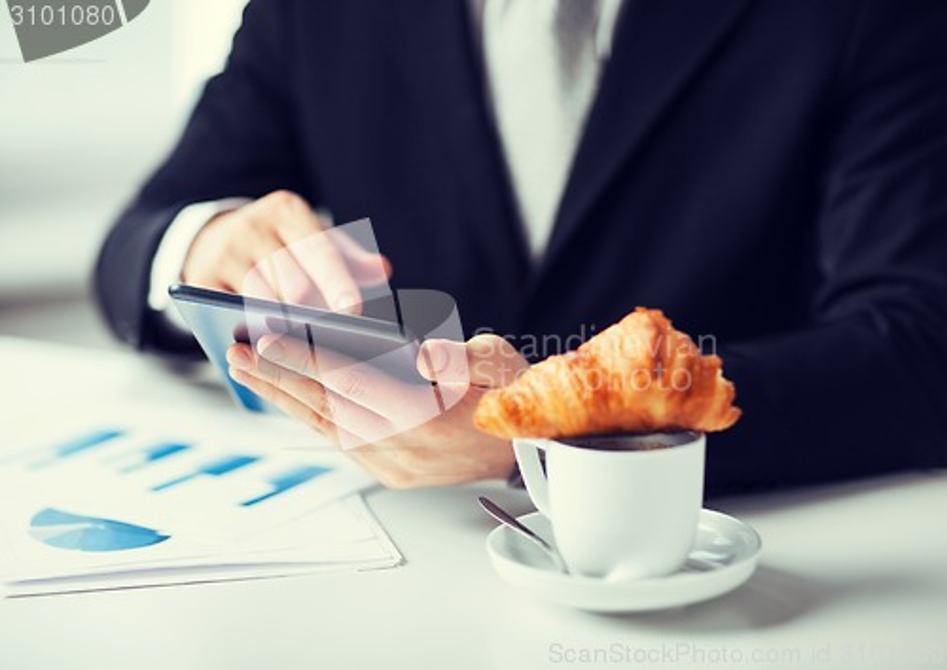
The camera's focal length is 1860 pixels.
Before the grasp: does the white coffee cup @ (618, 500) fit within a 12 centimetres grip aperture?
Yes.
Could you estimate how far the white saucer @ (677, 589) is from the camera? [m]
Approximately 0.940 metres.
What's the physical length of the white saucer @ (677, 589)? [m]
Approximately 0.132 metres.
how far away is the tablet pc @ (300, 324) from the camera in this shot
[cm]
Approximately 102.6 centimetres.
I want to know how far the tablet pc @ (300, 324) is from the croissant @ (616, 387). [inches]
Approximately 7.5 inches.
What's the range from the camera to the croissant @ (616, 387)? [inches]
Approximately 37.0 inches.
